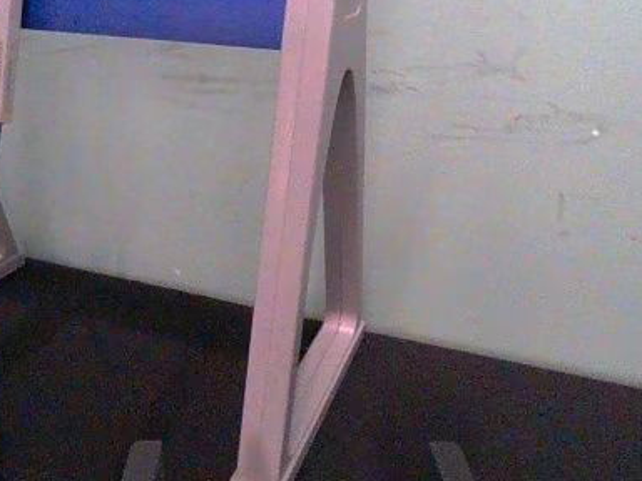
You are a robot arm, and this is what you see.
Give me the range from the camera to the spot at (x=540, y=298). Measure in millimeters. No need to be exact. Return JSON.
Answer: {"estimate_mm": 423}
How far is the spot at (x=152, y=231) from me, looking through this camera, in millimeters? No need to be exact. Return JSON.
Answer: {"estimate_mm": 486}
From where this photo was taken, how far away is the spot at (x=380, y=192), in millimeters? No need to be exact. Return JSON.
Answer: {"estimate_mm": 424}
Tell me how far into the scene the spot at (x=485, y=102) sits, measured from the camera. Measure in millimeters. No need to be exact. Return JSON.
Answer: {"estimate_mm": 388}
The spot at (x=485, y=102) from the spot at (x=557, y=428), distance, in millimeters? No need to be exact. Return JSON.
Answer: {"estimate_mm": 188}
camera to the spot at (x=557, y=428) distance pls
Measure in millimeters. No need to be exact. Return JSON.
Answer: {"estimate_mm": 375}
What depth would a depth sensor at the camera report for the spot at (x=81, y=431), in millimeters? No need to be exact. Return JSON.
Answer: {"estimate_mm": 343}
